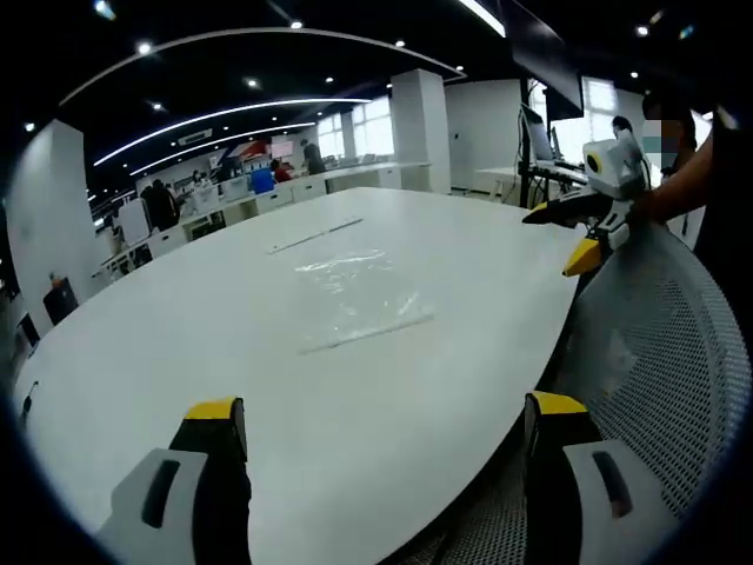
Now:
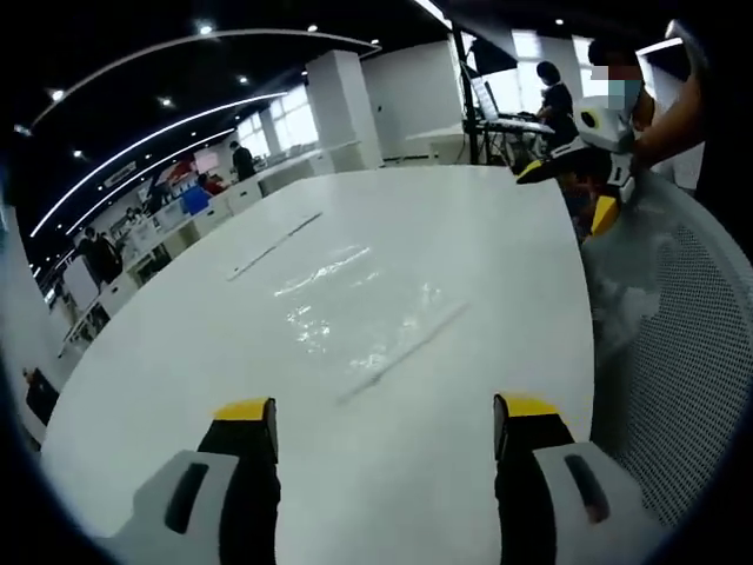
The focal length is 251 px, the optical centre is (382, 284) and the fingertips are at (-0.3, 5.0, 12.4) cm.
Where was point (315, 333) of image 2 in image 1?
[314, 306]
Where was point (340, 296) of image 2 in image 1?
[346, 283]
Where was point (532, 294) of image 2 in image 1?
[502, 316]
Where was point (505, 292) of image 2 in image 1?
[478, 310]
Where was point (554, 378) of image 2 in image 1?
[487, 386]
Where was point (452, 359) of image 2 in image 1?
[404, 348]
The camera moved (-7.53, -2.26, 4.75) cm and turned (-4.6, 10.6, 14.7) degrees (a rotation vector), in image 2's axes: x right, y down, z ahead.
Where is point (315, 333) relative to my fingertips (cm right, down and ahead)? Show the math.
Same point in image 1: (314, 306)
Lens distortion: small
Without the rotation = (314, 306) rotated by (4.6, -10.6, -14.7) degrees = (268, 310)
Parallax in x = 268 - 315 = -47 px
Pixels from centre = 268 - 382 = -114 px
Depth = (focal length * move right - pixels from centre * move ahead) / parallax = (251 * (-7.53) - (-114) * 4.75) / (-47) = (-1890.03 - (-541.5)) / (-47) = -1348.53 / (-47) = 28.7 cm
Right of the camera ~ -8.0 cm
Down from the camera ~ 5.8 cm
From the fingertips = (right, down, depth) - fingertips = (-8.0, 5.8, 28.7) - (-0.3, 5.0, 12.4) = (-7.7, 0.8, 16.3) cm
If I closed now, would that point be between the fingertips? no
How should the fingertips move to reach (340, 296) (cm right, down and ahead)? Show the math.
Same point in image 1: (346, 283)
Lens distortion: small
Without the rotation = (346, 283) rotated by (4.6, -10.6, -14.7) degrees = (295, 278)
Parallax in x = 295 - 340 = -45 px
Pixels from centre = 295 - 382 = -87 px
Depth = (focal length * move right - pixels from centre * move ahead) / parallax = (251 * (-7.53) - (-87) * 4.75) / (-45) = (-1890.03 - (-413.25)) / (-45) = -1476.78 / (-45) = 32.8 cm
Right of the camera = (x - centre x) * depth / focal length = (340 - 382) * 32.8 / 251 = -5.5 cm
Down from the camera = (y - centre y) * depth / focal length = (296 - 284) * 32.8 / 251 = 1.6 cm
From the fingertips = (right, down, depth) - fingertips = (-5.5, 1.6, 32.8) - (-0.3, 5.0, 12.4) = (-5.2, -3.4, 20.4) cm
If I closed now, would that point be between the fingertips? no
